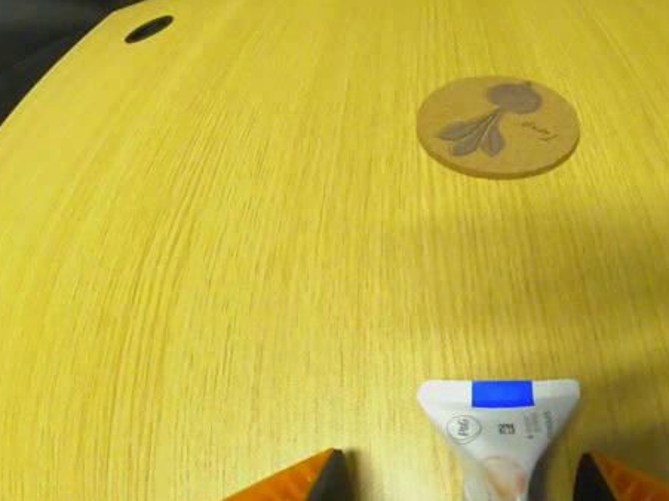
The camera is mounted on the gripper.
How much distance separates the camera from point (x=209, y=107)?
It's roughly 28.4 centimeters from the lens.
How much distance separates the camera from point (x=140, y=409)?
It's roughly 17.2 centimeters from the lens.
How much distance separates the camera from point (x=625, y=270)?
It's roughly 16.3 centimeters from the lens.
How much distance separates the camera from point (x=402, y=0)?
It's roughly 33.5 centimeters from the lens.
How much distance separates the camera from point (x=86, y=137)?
It's roughly 30.2 centimeters from the lens.
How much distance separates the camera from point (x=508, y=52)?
It's roughly 26.6 centimeters from the lens.
